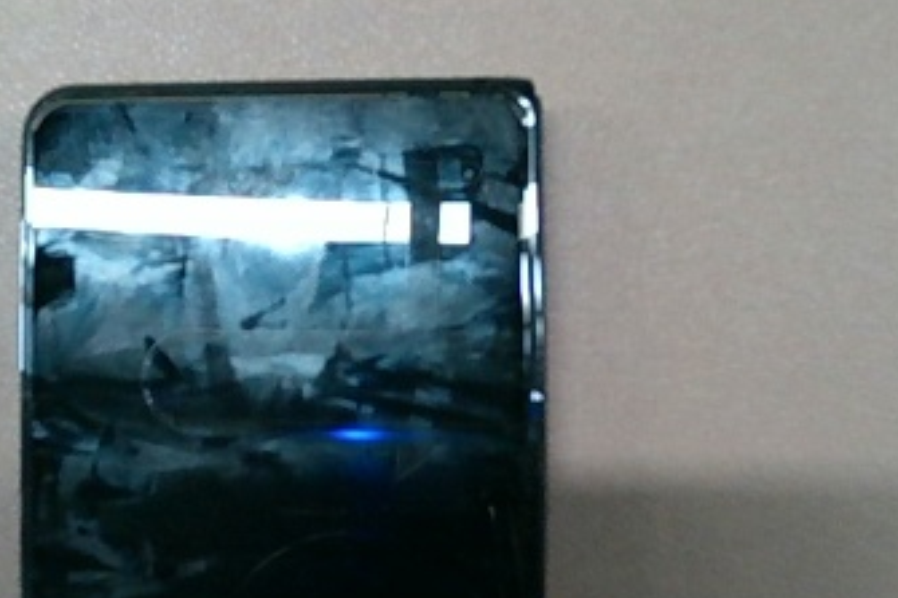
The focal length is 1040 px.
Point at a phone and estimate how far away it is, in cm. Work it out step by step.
Position in the image: (282, 333)
Endpoints: (21, 532), (538, 527)
Size in pixels = √((538 − 21)² + (532 − 527)²) = 517 px
Physical size ≈ 7.0 cm
Distance from the camera = focal length × physical size ÷ size in pixels = 1040 × 7.0 ÷ 517 = 14.1 cm
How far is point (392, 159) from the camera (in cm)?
14.0
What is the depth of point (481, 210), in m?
0.139
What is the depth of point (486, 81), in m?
0.140
